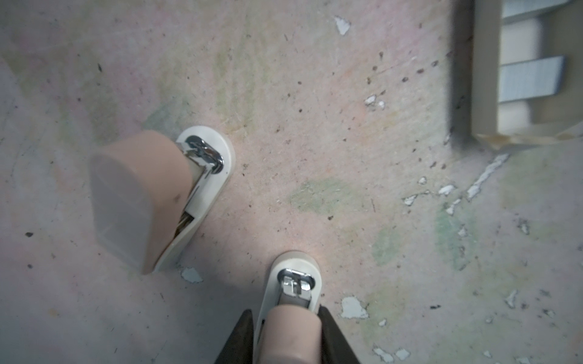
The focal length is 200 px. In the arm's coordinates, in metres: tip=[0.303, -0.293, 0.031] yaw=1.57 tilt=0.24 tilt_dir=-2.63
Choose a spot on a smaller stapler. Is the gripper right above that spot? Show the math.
Smaller stapler: at (296, 281)
Spot straight below the gripper: (284, 297)
Error right in the picture ≈ 0.006 m
Error up in the picture ≈ 0.010 m
Picture right, in the arm's axes = (cos(yaw), sin(yaw)) = (cos(1.57), sin(1.57)) = (0.001, 1.000)
Picture up, in the arm's axes = (-sin(yaw), cos(yaw)) = (-1.000, 0.001)
Move = error right · picture right + error up · picture up = 0.006 · (0.001, 1.000) + 0.010 · (-1.000, 0.001) = (-0.010, 0.006) m
Goal = tip + move = (0.303, -0.293) + (-0.010, 0.006) = (0.293, -0.287) m
Length of the move = √((-0.010)² + 0.006²) = 0.012 m
Lined up (within 0.02 m)? 0.012 < 0.02, so yes
